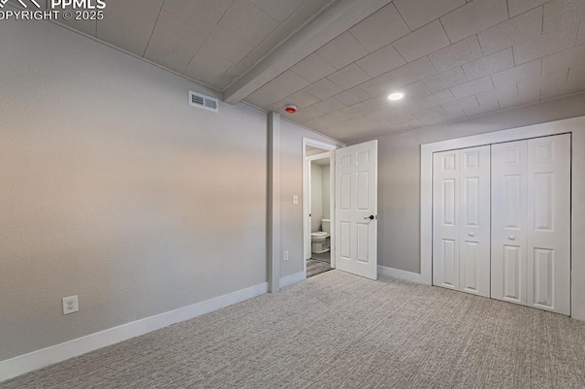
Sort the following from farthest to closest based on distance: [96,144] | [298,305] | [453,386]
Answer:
1. [298,305]
2. [96,144]
3. [453,386]

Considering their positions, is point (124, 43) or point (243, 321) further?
point (243, 321)

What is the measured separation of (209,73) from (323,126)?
5.87 ft

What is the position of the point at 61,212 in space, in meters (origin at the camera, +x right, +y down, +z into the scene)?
(-1.63, 0.13, 1.73)

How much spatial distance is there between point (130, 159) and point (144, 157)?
11 cm

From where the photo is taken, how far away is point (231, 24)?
167 centimetres

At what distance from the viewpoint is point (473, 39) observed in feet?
5.43

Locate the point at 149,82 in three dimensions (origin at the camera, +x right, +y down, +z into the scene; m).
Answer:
(-1.27, -1.00, 2.17)

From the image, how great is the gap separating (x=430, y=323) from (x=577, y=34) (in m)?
2.45

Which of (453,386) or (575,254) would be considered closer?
(453,386)

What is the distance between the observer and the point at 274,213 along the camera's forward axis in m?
3.12

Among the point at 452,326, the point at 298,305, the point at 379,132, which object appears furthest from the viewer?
the point at 379,132

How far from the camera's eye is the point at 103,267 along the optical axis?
6.22 feet

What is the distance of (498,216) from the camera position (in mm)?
2843

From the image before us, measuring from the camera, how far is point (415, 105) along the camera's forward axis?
2733 millimetres

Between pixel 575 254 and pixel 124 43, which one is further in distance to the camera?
pixel 575 254

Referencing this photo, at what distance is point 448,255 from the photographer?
324 centimetres

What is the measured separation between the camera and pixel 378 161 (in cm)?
397

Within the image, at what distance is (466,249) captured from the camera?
3.10m

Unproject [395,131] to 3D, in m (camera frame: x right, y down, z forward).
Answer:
(1.56, -0.96, 3.66)

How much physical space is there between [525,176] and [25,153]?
4469 mm

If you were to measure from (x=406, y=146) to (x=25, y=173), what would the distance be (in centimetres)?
408

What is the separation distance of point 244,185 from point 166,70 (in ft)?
4.50
